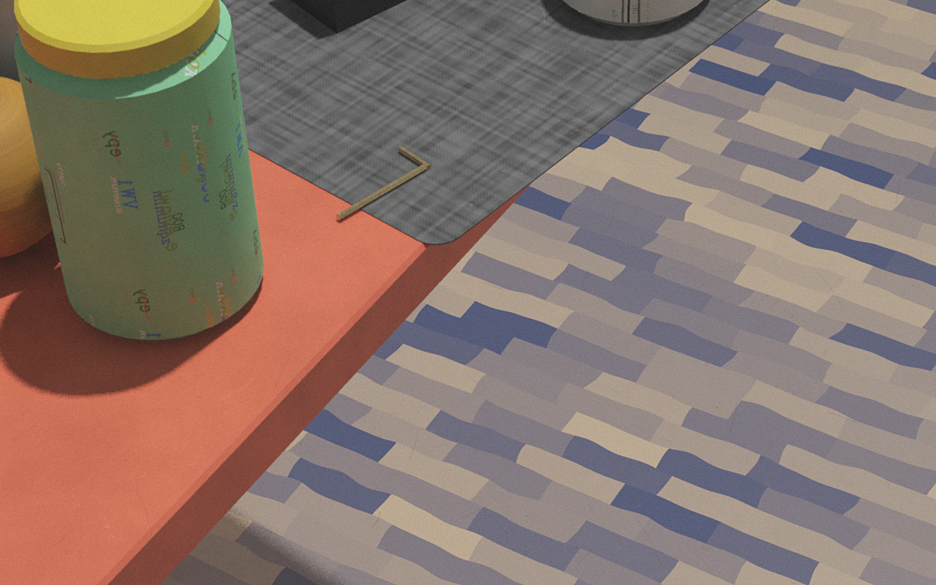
For this image, determine the depth of the hex key near 390,186. Reply in plain English.

From the look of it, the hex key near 390,186 is 3.0 feet from the camera.

How far would I have to move to get from point 163,170 to the hex key near 390,186 in a straight line? Reply in plain English.

Between point 163,170 and the hex key near 390,186, the distance is 0.5 feet.

Give me the range from the camera to point 806,275. Reply in plain English.

Looking through the camera, point 806,275 is about 6.7 feet away.

Can you measure point 477,247 to point 674,93? Reply in plain English.

As the crow flies, point 477,247 to point 674,93 is 1.0 feet.

From this vantage point, how far off is point 674,93? Reply in plain English.

Point 674,93 has a depth from the camera of 7.4 feet.

Can you tell how far point 477,247 is from the camera? Reply in plain English.

Along the camera's viewing axis, point 477,247 is 6.9 feet out.

What's the depth to point 163,170? Reply in plain English.

The depth at point 163,170 is 2.6 feet.

Does point 789,301 appear deeper in the image than point 226,100? True or false?

True.

